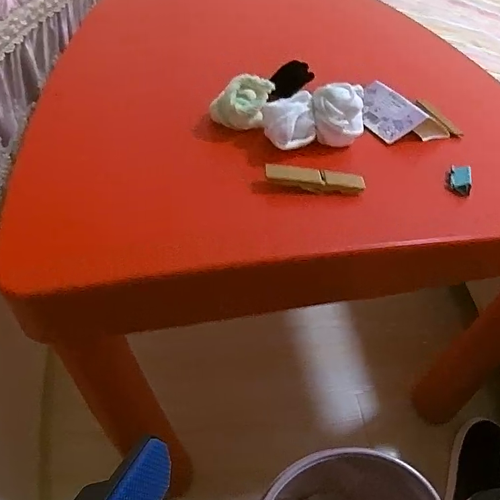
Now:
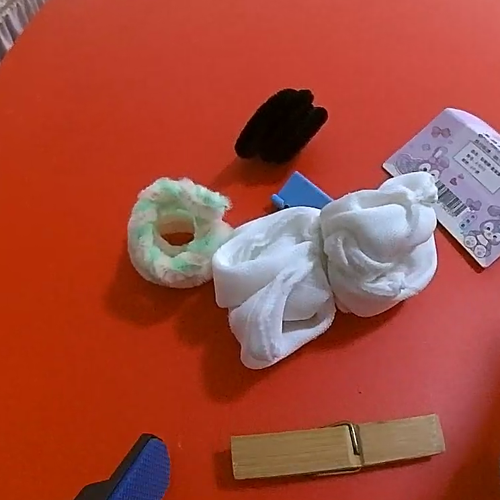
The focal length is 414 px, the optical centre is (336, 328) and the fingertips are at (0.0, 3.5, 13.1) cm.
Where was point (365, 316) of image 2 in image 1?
[328, 144]
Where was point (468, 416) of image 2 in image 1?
[375, 191]
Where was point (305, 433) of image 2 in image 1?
[299, 169]
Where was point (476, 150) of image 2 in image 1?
[388, 98]
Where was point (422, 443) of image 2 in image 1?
[354, 183]
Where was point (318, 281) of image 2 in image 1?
[310, 117]
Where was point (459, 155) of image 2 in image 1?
[379, 100]
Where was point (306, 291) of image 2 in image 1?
[305, 120]
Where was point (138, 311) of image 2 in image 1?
[213, 138]
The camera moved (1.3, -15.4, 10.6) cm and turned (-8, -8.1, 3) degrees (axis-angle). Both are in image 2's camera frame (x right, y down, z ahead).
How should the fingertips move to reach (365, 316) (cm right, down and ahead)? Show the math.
Same point in image 1: (328, 144)
Lens distortion: too large to triangulate
Depth by eye ≈ 12.7 cm
Right of the camera = (x - centre x) * depth / focal length = (365 - 336) * 12.7 / 414 = 0.9 cm
Down from the camera = (y - centre y) * depth / focal length = (316 - 328) * 12.7 / 414 = -0.4 cm
From the fingertips = (right, down, depth) - fingertips = (0.9, -0.4, 12.7) - (0.0, 3.5, 13.1) = (0.9, -3.9, -0.4) cm
Between the fingers? no
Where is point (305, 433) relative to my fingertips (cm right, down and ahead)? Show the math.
Same point in image 1: (299, 169)
Lens distortion: small
Without the rotation = (299, 169) rotated by (8, 8.1, -3) degrees = (347, 100)
Parallax in y = 100 - 433 = -333 px
Pixels from centre = 100 - 328 = -228 px
Depth = (focal length * move down - pixels from centre * move ahead) / parallax = (414 * (-15.4) - (-228) * 10.6) / (-333) = (-6375.6 - (-2416.8)) / (-333) = -3958.8 / (-333) = 11.9 cm
Right of the camera = (x - centre x) * depth / focal length = (305 - 336) * 11.9 / 414 = -0.9 cm
Down from the camera = (y - centre y) * depth / focal length = (433 - 328) * 11.9 / 414 = 3.0 cm
From the fingertips = (right, down, depth) - fingertips = (-0.9, 3.0, 11.9) - (0.0, 3.5, 13.1) = (-0.9, -0.5, -1.2) cm
Between the fingers? yes
